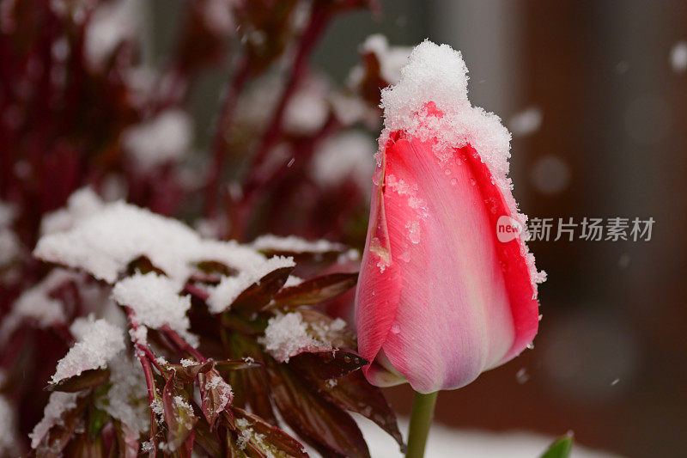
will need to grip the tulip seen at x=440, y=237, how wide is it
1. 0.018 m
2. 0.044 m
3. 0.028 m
3

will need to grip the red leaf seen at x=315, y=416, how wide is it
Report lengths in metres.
0.009 m

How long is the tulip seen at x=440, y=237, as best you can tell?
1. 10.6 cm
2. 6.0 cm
2

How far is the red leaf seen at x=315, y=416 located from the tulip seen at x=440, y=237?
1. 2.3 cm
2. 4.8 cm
2

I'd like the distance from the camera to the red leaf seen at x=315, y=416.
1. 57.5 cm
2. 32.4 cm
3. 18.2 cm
3

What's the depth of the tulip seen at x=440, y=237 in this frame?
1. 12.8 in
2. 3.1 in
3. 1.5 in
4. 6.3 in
4

